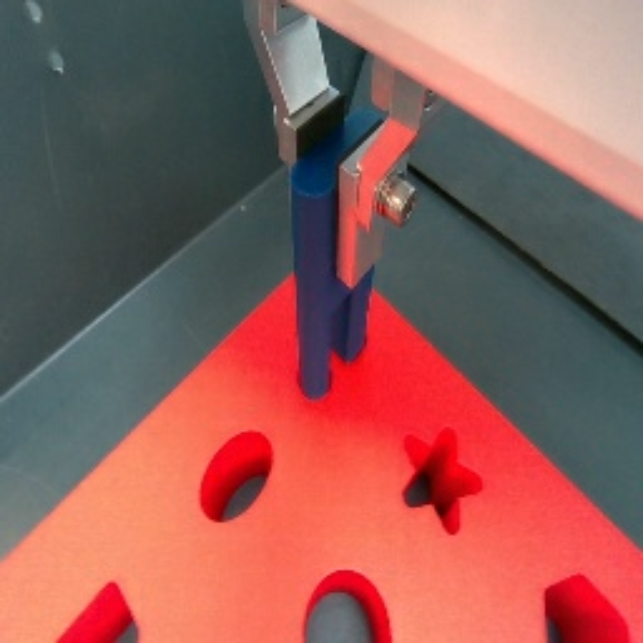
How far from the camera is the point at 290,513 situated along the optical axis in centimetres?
17.4

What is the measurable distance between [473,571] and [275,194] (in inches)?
10.06

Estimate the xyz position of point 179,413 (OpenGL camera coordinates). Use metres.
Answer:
(-0.067, -0.034, -0.194)

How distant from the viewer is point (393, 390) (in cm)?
20.1

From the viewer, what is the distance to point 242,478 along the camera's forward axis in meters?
0.219

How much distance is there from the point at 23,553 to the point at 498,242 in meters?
0.334

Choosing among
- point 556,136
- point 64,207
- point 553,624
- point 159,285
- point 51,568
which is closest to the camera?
point 556,136

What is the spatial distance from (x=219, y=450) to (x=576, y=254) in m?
0.266

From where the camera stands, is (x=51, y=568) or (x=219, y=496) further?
(x=219, y=496)

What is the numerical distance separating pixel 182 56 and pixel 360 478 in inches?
9.12

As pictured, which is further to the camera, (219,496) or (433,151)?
(433,151)

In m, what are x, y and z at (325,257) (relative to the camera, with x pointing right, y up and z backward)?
(0.004, 0.017, -0.137)

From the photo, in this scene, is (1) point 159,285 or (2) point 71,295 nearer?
(2) point 71,295

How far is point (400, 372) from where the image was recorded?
0.206 meters

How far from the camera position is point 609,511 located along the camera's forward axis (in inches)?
8.86

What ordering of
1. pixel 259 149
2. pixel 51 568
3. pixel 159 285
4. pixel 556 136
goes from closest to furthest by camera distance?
pixel 556 136
pixel 51 568
pixel 159 285
pixel 259 149

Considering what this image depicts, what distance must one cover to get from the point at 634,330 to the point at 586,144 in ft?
0.893

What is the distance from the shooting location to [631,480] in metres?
0.233

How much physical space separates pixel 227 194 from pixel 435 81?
0.267m

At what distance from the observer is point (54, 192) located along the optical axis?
0.235 metres

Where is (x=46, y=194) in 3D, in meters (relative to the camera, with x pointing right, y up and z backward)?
(-0.160, 0.057, -0.232)

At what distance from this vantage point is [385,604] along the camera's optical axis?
0.159 m

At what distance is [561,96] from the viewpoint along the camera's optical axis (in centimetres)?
6.2
